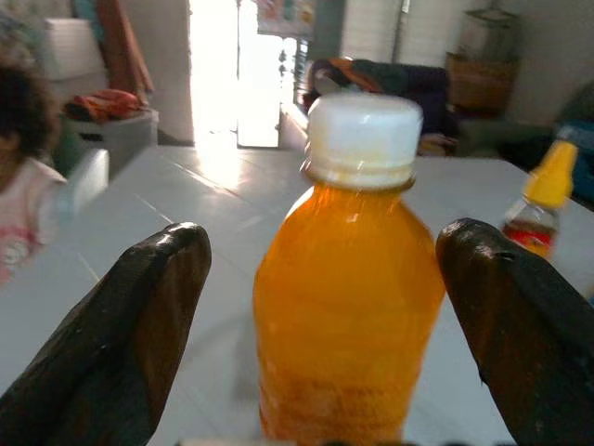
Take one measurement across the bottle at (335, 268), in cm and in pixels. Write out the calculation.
Physical span ≈ 5.3 cm
Edges: (257, 271), (437, 266)
Span in pixels = √((437 - 257)² + (271 - 266)²) = 180 px
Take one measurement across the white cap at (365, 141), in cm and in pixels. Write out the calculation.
Physical span ≈ 2.7 cm
Edges: (309, 135), (415, 147)
Span in pixels = √((415 - 309)² + (147 - 135)²) = 107 px
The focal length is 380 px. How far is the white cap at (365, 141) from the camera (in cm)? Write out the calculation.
Depth = focal length × physical span / span in pixels = 380 × 2.7 / 107 = 9.6 cm
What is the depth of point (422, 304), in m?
0.101
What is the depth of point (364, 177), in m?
0.094
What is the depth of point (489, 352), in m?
0.076
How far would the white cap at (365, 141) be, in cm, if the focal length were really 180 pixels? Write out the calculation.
Depth = focal length × physical span / span in pixels = 180 × 2.7 / 107 = 4.5 cm
